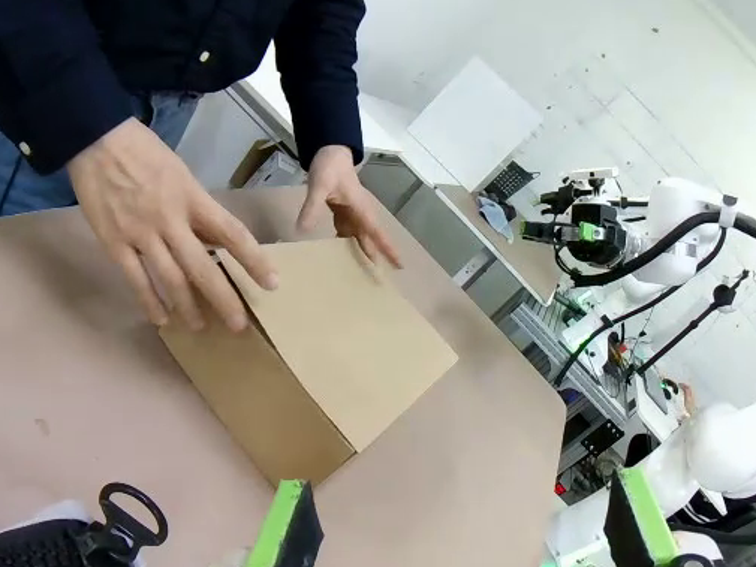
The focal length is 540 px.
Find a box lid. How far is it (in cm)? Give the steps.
Pixel: (357, 344)
Endpoints: (274, 244), (409, 406)
Span in pixels = √((409 - 274)² + (406 - 244)²) = 211 px
Real span ≈ 18.6 cm
Distance = focal length · real span / span in pixels = 540 · 18.6 / 211 = 47.6 cm
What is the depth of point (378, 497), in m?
0.474
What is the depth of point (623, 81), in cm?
292.0
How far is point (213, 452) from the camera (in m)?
0.378
